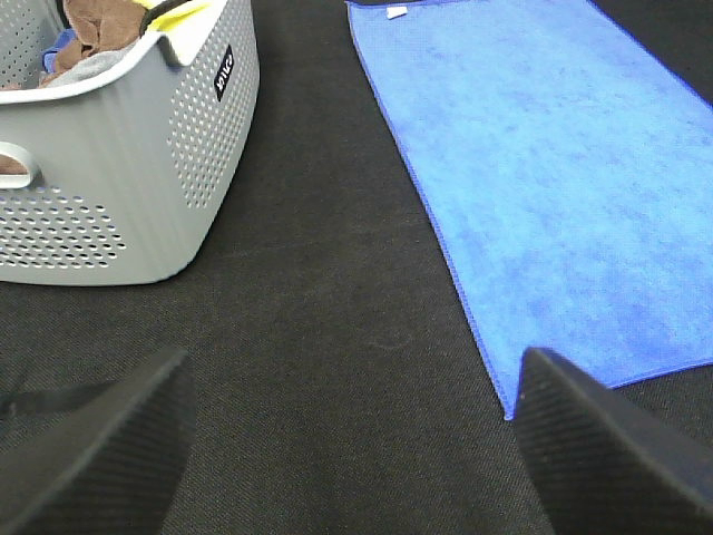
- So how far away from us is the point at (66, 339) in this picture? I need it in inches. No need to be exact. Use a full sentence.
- From the lens, the point at (66, 339) is about 16 in away.
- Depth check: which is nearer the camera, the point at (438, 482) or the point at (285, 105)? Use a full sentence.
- Measured from the camera, the closer of the point at (438, 482) and the point at (285, 105) is the point at (438, 482).
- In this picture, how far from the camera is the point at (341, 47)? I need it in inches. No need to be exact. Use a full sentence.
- The distance between the lens and the point at (341, 47) is 27 in.
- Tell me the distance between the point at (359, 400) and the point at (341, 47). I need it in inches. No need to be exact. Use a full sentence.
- Between the point at (359, 400) and the point at (341, 47), the distance is 18 in.
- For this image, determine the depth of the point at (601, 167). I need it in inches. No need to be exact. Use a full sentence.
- Along the camera's viewing axis, the point at (601, 167) is 21 in out.
